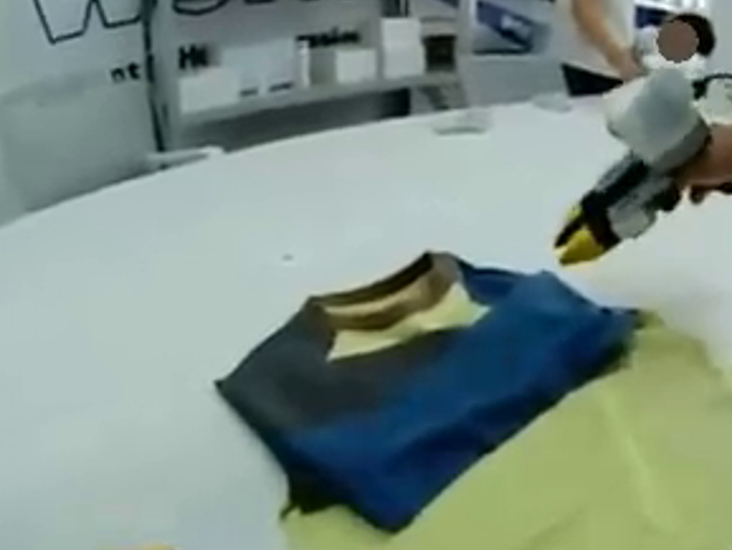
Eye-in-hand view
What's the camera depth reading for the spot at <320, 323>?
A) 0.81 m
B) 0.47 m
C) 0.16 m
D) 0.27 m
B
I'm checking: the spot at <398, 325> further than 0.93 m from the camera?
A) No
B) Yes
A
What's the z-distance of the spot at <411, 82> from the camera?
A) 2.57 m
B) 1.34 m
A
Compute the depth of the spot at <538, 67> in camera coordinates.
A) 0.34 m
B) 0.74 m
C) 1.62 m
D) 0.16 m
C
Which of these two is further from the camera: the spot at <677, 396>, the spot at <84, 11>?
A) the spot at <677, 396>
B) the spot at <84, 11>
B
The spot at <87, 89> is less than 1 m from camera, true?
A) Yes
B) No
B
